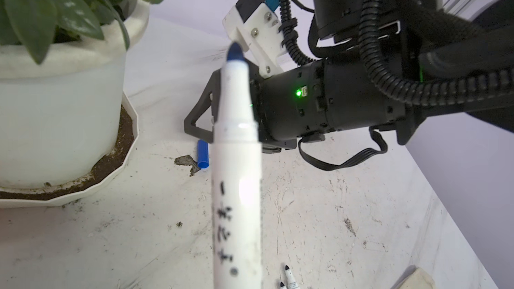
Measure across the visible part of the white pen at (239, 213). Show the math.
Actual span ≈ 1.2 cm
Edge pixels: (213, 213), (260, 213)
Apparent span = 260 - 213 = 47 px
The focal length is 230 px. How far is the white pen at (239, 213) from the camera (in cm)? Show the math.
Distance = focal length · actual span / apparent span = 230 · 1.2 / 47 = 5.9 cm
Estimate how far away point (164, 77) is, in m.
0.331
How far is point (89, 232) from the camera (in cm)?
20.2
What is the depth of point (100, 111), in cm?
17.1
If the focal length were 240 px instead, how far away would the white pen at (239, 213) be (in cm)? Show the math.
Distance = focal length · actual span / apparent span = 240 · 1.2 / 47 = 6.1 cm
